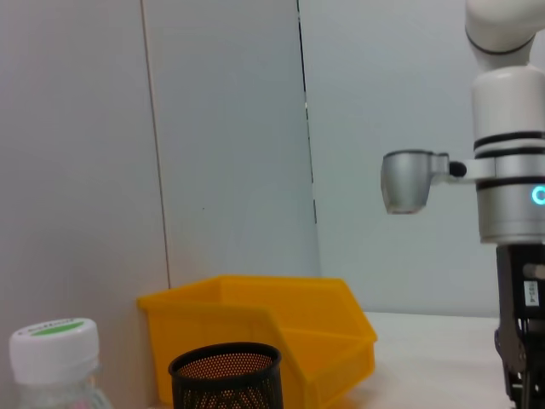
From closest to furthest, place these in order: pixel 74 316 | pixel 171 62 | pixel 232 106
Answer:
pixel 74 316 → pixel 171 62 → pixel 232 106

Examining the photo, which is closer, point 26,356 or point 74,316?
point 26,356

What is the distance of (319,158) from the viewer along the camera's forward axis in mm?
938

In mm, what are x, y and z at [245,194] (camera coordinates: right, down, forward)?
(-31, -17, 756)

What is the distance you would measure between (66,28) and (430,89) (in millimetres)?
564

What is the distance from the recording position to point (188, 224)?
2.115 feet

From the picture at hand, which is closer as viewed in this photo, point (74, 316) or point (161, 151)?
point (74, 316)

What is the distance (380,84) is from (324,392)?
0.573 meters

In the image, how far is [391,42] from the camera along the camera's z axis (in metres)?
0.865

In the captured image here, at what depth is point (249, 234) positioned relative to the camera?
759 millimetres

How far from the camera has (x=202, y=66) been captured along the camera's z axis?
689 mm

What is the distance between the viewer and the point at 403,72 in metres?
0.859

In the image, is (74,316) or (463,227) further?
(463,227)

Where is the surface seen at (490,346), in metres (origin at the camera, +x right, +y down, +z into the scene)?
(0.287, 0.179, 0.671)

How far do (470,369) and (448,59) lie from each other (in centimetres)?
47.8

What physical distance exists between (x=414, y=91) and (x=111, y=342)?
0.606 metres

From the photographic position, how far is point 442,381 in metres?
0.573

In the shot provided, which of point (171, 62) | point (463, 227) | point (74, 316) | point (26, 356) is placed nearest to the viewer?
point (26, 356)

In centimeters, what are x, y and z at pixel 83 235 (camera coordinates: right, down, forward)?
(-18.0, 2.9, 51.3)

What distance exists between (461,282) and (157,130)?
0.537 m

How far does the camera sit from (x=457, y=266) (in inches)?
32.93

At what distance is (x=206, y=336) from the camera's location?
0.514 m

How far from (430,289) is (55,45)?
65.9 cm
